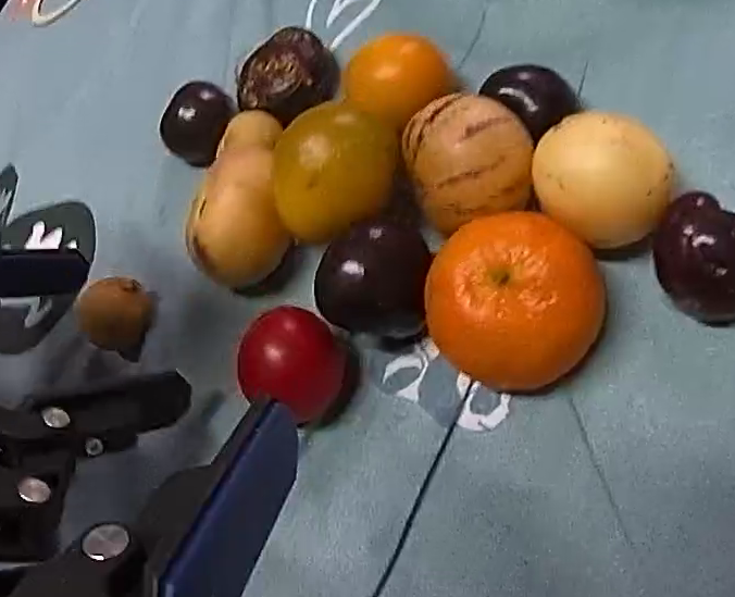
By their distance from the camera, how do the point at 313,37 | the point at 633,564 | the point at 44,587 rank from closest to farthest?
the point at 44,587, the point at 633,564, the point at 313,37

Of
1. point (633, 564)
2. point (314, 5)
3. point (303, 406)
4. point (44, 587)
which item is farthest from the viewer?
point (314, 5)

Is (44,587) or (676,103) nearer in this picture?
(44,587)

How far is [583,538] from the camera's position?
5.90 inches

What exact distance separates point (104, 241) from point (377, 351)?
0.146 meters

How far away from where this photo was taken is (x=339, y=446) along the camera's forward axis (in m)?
0.188

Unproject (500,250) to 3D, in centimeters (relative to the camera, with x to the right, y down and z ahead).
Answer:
(3.1, -1.1, 15.5)

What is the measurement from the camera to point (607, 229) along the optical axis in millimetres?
158

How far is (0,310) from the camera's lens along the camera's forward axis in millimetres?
287

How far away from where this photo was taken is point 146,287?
0.250m

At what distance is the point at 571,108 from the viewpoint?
0.619 ft

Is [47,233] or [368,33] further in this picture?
[47,233]

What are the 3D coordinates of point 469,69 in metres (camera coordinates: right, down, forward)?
(0.034, -0.081, 0.224)

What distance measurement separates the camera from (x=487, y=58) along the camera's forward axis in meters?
0.223

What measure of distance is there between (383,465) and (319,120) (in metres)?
0.100

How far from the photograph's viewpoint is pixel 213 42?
30.3 cm

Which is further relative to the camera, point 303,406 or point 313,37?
point 313,37

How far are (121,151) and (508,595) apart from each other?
25.1 centimetres

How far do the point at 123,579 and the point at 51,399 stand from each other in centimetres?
9.6

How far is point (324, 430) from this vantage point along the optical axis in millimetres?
192

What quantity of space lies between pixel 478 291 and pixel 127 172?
0.198 metres

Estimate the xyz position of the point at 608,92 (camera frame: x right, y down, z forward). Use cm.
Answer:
(7.6, -6.6, 19.7)

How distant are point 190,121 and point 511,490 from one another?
18.4 centimetres
